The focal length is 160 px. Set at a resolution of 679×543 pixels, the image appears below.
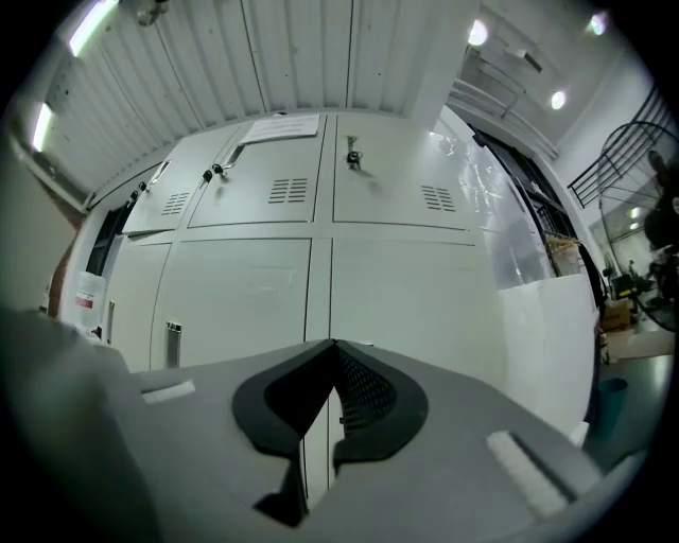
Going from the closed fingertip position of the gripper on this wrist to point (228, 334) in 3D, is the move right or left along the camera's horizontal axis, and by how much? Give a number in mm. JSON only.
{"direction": "left", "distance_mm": 148}

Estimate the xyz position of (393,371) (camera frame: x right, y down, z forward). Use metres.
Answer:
(0.026, 0.051, 0.068)

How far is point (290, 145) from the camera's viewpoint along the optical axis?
320mm

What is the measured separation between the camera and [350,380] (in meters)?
0.09

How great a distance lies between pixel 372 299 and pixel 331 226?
12.7 centimetres

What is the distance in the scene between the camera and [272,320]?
19.8 cm

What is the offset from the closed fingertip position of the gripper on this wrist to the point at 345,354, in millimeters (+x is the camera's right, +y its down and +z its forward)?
(11, 2, -13)

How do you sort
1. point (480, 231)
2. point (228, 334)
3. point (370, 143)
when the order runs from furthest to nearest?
point (370, 143) → point (480, 231) → point (228, 334)

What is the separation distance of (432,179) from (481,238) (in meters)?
0.16

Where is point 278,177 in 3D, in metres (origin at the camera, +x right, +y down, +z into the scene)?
(-0.120, -0.178, 0.282)

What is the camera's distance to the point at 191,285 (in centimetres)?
20.7

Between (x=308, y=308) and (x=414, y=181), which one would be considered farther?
(x=414, y=181)

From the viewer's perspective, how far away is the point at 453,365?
18.0 cm

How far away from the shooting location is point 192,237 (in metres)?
0.24

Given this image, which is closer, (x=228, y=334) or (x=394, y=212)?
(x=228, y=334)

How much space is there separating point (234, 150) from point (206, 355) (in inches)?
18.60

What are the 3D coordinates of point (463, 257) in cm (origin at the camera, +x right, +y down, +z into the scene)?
(21.3, -1.7, 23.6)

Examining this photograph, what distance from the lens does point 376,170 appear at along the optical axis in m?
0.29

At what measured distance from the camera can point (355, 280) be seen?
219 mm

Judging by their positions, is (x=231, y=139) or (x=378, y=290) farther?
(x=231, y=139)

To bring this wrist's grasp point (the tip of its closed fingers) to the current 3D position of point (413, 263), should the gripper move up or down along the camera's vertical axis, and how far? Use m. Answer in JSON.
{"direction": "up", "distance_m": 0.059}

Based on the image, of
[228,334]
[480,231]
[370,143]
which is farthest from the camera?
[370,143]

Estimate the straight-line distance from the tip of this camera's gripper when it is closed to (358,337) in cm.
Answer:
10.0

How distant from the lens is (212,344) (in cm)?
18.2

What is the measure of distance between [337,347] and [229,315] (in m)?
0.18

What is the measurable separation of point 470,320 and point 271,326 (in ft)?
0.96

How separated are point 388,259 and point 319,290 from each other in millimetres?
109
